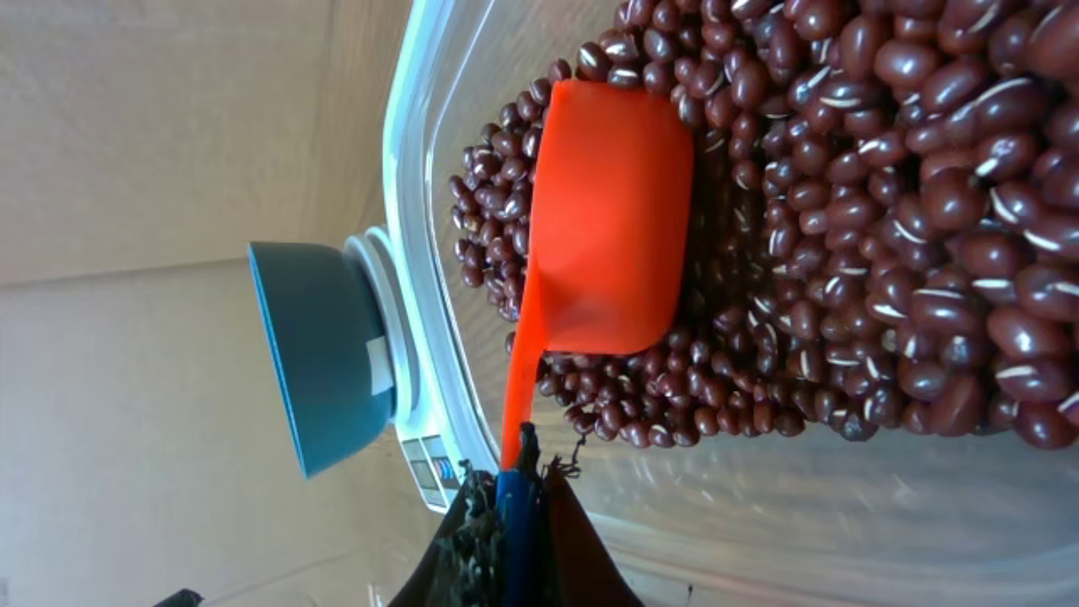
I'm about to grab the blue bowl. How wide is it? approximately 3 in
Report the depth value at the orange scoop. approximately 4 in
If you measured the blue bowl with a tape, what would you get along its longest side? approximately 5 in
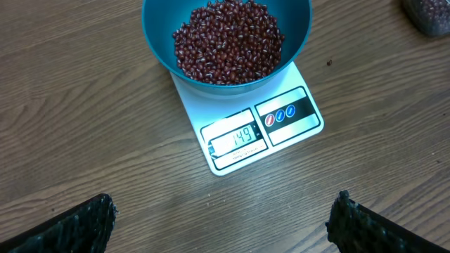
Report the depth value at the display at (238, 138). approximately 11 in
If you measured the display at (238, 138) with a tape, what would you get along its longest side? approximately 2 in
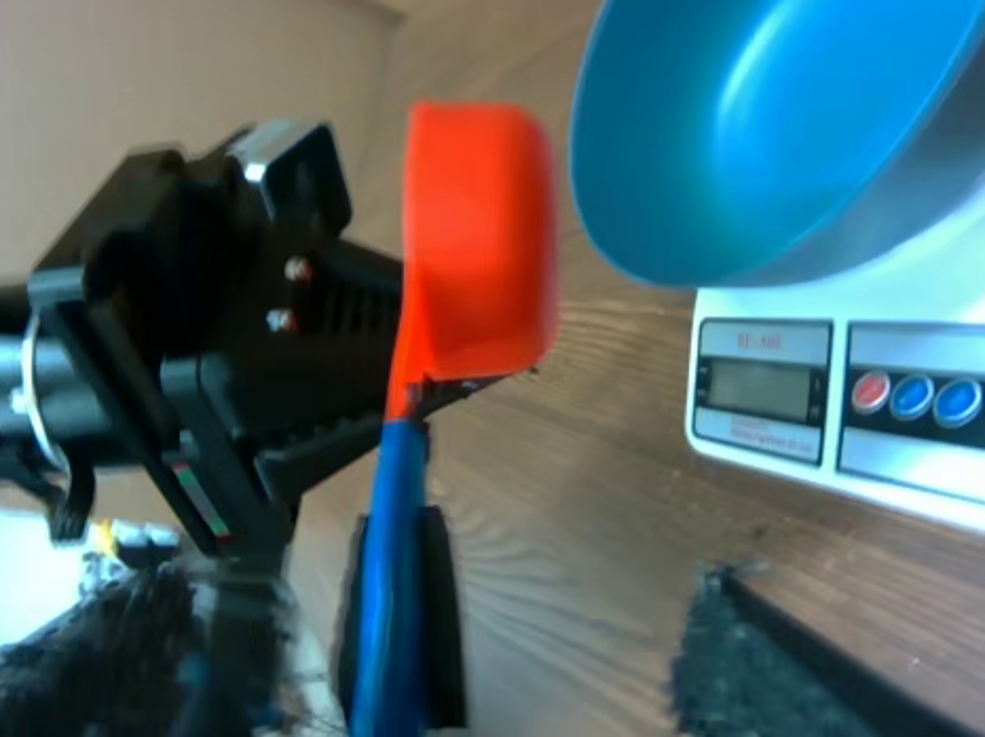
Report the depth value at the white scale. approximately 9 in
If you measured the orange scoop with a tape, what would you get along its longest side? approximately 2 in
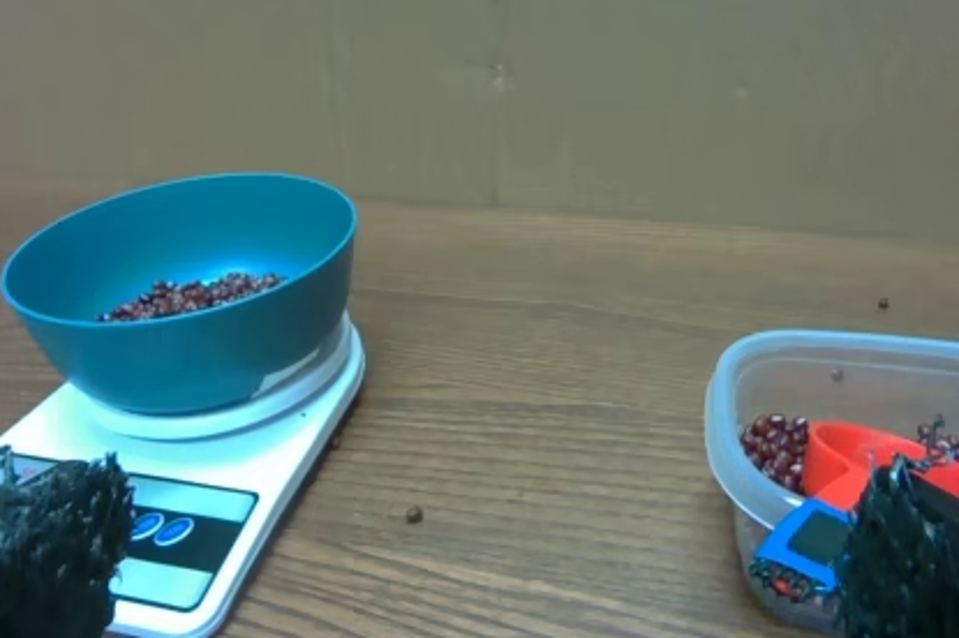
Report the depth value at the blue bowl. approximately 18 in
